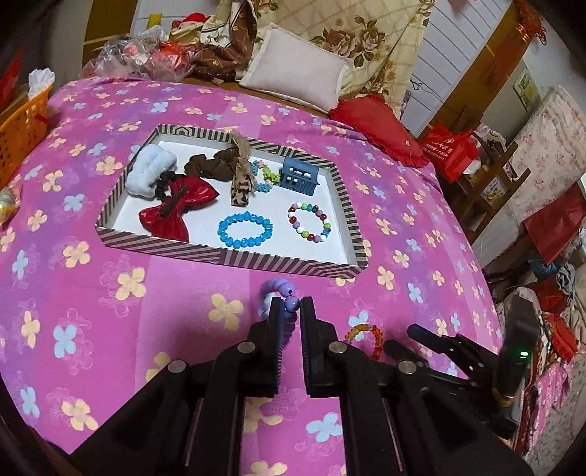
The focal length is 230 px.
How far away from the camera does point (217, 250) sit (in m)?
0.214

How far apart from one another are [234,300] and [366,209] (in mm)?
309

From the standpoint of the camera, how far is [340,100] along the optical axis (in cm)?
82.8

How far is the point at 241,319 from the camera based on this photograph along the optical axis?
21.8 centimetres

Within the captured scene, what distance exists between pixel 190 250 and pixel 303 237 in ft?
0.511

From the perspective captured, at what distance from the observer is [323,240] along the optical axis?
1.044 ft

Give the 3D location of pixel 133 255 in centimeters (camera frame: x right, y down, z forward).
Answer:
(-17.8, 1.0, 20.4)

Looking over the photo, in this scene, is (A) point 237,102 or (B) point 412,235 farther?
(A) point 237,102

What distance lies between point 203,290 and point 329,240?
19.1 cm

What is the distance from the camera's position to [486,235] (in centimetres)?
113.8

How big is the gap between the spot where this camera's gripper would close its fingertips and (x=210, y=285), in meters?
0.129

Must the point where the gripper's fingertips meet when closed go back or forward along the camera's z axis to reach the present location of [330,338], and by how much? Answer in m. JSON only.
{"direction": "back", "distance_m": 0.044}

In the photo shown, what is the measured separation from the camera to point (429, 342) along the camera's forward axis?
211 mm

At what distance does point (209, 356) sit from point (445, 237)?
615 millimetres

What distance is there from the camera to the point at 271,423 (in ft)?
0.543

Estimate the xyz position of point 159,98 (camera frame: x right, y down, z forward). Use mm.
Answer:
(-338, -371, 399)

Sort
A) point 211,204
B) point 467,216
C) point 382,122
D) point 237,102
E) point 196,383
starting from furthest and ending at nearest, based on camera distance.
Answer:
point 467,216
point 382,122
point 237,102
point 211,204
point 196,383

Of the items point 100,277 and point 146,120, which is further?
point 146,120

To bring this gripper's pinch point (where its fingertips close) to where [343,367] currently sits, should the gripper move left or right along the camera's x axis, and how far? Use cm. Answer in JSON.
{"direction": "right", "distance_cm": 1.8}

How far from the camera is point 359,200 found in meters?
0.428

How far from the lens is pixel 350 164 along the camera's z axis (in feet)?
1.664

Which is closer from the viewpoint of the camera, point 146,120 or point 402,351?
point 402,351

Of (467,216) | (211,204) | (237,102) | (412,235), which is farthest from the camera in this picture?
(467,216)

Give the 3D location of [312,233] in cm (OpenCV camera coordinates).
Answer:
(2.7, -1.9, 32.3)

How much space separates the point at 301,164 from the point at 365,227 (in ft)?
0.513

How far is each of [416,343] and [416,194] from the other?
464 mm

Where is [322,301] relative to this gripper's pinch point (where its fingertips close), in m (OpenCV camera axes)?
(0.035, 0.033, 0.137)
